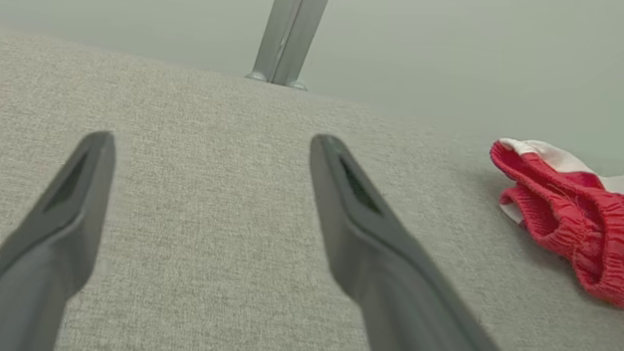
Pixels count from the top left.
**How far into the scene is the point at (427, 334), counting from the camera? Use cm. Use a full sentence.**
Along the camera's viewing axis, the point at (427, 334) is 7.1 cm out.

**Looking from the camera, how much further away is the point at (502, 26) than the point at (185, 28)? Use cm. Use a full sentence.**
Relative to the point at (185, 28), the point at (502, 26) is further back by 11.2 cm.

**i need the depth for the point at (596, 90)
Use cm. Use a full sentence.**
The point at (596, 90) sits 93.6 cm from the camera.

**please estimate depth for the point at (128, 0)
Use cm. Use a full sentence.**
The depth at the point at (128, 0) is 66.3 cm.

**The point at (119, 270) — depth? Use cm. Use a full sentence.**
The picture puts the point at (119, 270) at a depth of 22.1 cm.

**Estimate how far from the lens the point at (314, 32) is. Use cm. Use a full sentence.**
The z-distance from the camera to the point at (314, 32) is 75.7 cm.

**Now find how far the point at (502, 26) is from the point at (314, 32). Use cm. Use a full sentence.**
The 3D distance between the point at (314, 32) and the point at (502, 26) comes to 29.3 cm.

